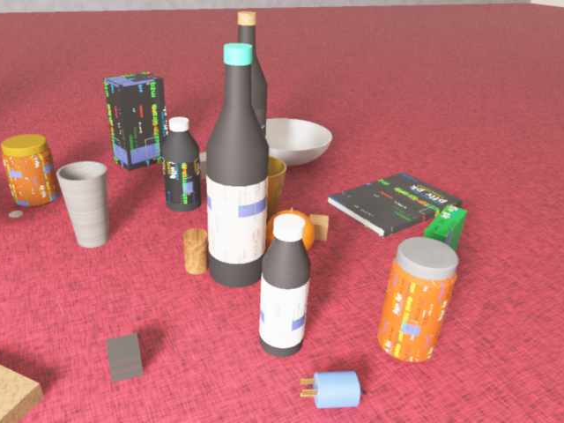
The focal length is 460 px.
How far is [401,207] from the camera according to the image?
0.81 meters

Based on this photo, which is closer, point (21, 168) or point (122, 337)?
point (122, 337)

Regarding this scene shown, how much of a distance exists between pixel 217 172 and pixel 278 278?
0.504 ft

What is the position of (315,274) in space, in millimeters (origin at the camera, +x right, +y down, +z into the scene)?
(46, 88, 649)

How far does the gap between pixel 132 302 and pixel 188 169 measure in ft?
0.82

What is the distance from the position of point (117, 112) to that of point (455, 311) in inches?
26.30

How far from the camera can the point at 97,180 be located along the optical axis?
2.053ft

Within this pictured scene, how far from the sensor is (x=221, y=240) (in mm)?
581

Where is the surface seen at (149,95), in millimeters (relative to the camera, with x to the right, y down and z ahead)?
(-253, -221, 874)

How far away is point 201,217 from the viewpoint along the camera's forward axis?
76.8 cm

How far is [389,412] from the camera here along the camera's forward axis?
46.1cm

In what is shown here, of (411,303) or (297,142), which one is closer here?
(411,303)

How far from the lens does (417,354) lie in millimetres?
507

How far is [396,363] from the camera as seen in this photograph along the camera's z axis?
517 millimetres

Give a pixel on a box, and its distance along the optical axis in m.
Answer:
(137,118), 0.874 m

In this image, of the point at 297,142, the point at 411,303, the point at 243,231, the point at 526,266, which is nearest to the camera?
the point at 411,303

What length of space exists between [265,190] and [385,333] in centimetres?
21.6

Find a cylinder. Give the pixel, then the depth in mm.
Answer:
[196,250], 614 mm

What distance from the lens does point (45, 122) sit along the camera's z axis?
1.12 meters

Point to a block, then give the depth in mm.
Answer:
(124, 357), 460 mm

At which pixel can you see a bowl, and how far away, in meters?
(296, 139), 1.054 meters
